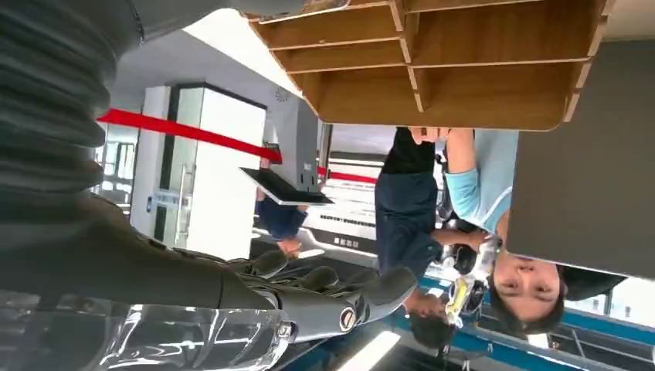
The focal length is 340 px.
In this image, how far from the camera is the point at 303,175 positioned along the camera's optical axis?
162.2 cm

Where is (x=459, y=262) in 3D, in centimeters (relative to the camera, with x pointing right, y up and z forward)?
(75.8, -42.8, 191.5)

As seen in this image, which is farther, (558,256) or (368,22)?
(558,256)

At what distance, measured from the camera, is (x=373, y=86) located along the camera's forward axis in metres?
0.29

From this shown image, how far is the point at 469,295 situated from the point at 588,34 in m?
2.03

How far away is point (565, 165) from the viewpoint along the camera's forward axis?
322 mm

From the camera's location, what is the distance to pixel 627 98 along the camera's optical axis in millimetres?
317

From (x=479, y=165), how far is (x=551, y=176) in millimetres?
651

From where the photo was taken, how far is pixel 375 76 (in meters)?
0.29

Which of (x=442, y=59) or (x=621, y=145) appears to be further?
(x=621, y=145)

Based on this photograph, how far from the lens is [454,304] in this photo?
195.0 centimetres

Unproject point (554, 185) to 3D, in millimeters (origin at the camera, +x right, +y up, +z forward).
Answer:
(220, 2, 322)

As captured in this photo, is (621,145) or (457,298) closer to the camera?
(621,145)

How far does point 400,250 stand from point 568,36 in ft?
5.42

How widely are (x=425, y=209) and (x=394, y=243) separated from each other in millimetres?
242

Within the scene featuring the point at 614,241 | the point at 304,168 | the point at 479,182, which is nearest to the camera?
the point at 614,241

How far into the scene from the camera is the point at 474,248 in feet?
6.14

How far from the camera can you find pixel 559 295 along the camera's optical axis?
0.77m

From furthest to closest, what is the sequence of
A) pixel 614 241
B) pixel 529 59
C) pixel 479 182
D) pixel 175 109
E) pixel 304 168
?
pixel 175 109 → pixel 304 168 → pixel 479 182 → pixel 614 241 → pixel 529 59

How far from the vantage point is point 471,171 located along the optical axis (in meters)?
0.90

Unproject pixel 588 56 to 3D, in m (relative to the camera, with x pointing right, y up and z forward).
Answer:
(0.143, 0.072, 0.182)

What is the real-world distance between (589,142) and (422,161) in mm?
1431
